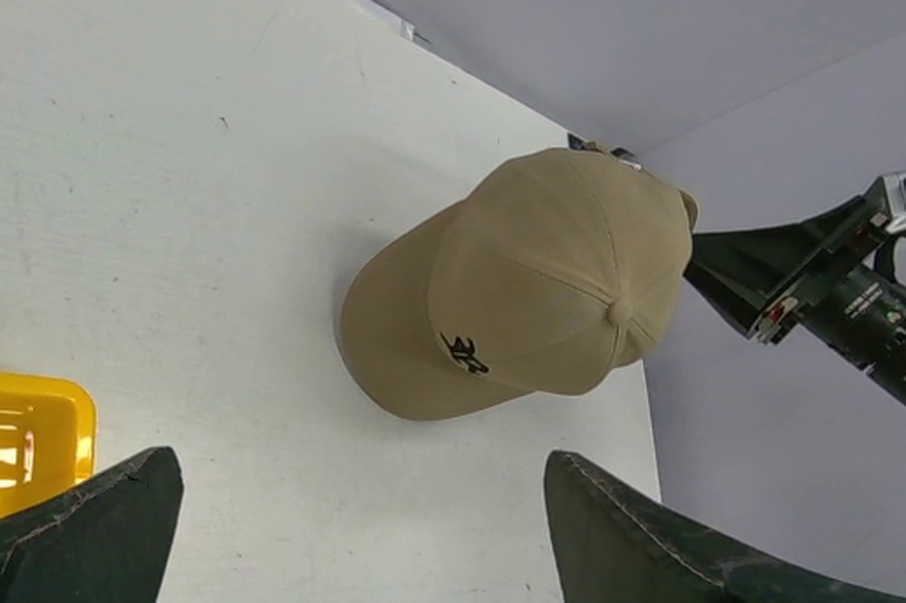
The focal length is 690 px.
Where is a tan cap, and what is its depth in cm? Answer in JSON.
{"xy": [535, 286], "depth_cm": 43.5}
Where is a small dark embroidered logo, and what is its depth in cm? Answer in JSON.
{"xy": [461, 347], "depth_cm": 49.4}
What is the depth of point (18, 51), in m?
0.44
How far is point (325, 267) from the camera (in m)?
0.57
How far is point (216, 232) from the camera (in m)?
0.51
